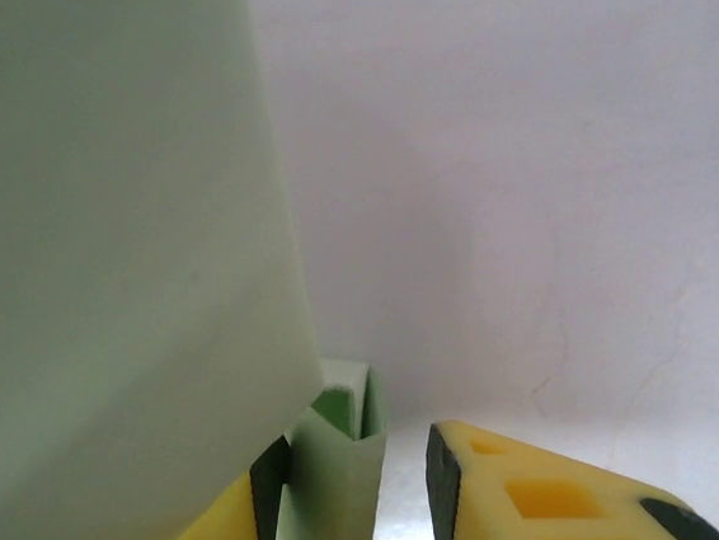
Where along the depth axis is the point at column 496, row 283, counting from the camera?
11.1cm
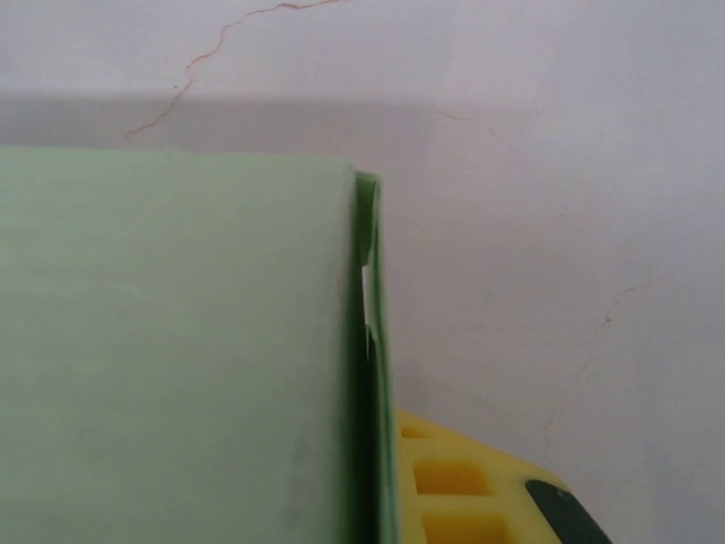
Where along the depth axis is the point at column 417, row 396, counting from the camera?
13.2cm
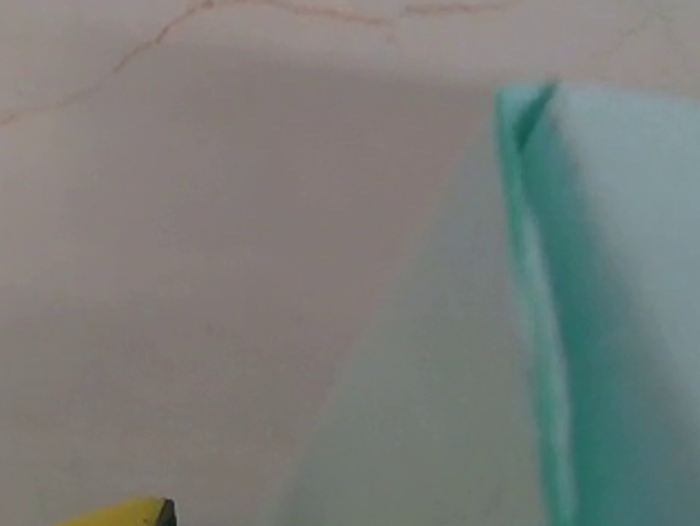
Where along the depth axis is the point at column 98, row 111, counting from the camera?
15.6cm
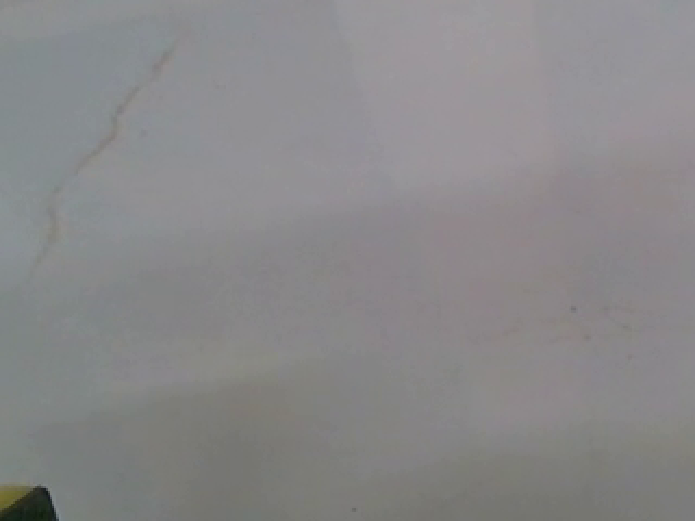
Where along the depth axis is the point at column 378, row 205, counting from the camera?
21.9cm
